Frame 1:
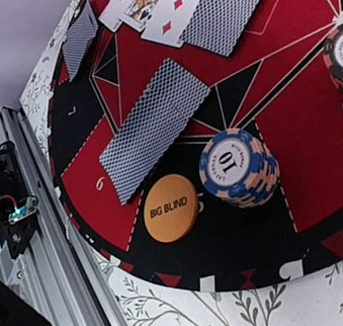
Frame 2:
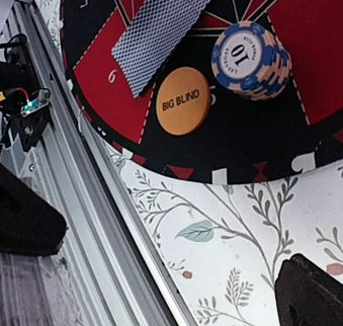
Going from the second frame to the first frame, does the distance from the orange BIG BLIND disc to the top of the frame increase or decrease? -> increase
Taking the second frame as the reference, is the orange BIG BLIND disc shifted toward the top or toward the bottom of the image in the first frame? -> toward the bottom
